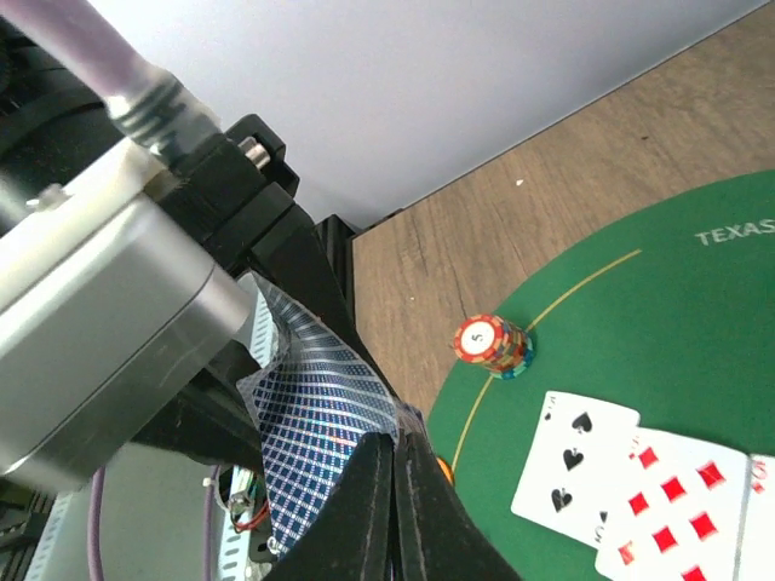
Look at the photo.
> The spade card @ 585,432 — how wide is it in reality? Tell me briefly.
Something like 5.1 cm.
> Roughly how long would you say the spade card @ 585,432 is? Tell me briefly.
It's about 8.5 cm long.
